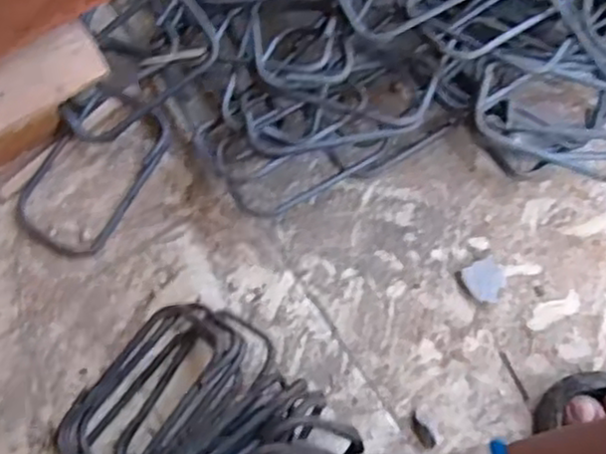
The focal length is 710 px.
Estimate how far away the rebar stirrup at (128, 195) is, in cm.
61.8
